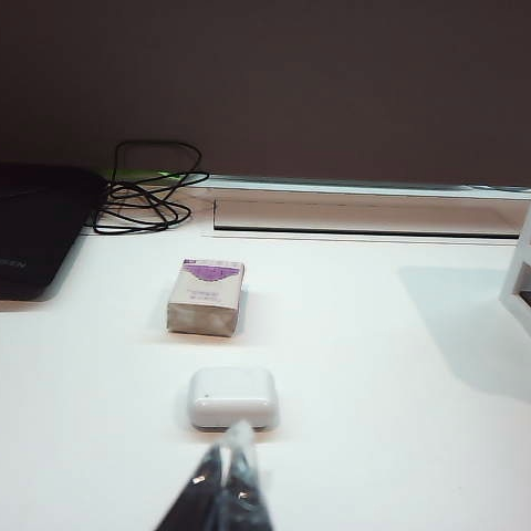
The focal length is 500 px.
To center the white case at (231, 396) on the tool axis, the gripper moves 20mm to the left and 144mm down.
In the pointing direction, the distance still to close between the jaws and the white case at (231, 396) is 171mm.
